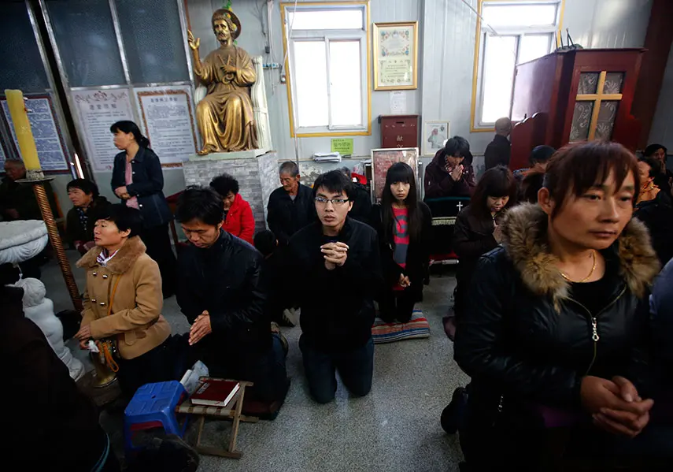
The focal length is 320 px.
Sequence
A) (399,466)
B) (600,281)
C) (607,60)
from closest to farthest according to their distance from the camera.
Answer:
(600,281) < (399,466) < (607,60)

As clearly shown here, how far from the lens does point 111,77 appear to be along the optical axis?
5.29 meters

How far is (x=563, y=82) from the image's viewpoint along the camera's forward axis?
13.1ft

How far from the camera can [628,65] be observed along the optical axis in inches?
150

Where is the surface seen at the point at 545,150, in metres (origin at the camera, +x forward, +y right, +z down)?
(2.94, 1.92, -0.79)

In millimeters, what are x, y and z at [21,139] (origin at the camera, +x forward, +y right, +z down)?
(1937, -1907, -581)

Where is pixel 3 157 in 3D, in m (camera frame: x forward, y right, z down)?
(5.64, -5.88, -1.38)

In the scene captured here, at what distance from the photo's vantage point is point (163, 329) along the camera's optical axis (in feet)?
7.16

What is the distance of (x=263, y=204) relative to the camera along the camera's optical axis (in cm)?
427

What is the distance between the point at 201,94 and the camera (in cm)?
439

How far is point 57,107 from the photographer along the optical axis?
5.42 m

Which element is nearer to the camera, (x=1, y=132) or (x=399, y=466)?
(x=399, y=466)

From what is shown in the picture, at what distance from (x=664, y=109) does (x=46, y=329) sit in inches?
330

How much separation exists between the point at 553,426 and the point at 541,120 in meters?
4.43

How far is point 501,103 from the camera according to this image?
5633 millimetres

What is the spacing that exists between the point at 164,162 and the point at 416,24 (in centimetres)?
488

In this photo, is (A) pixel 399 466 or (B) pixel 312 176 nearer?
(A) pixel 399 466

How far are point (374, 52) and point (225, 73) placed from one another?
8.27ft

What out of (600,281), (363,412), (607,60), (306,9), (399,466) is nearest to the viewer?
(600,281)

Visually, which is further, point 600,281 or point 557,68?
point 557,68

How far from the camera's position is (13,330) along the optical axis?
1.01m

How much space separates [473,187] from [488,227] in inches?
58.3

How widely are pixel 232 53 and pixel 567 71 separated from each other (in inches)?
167
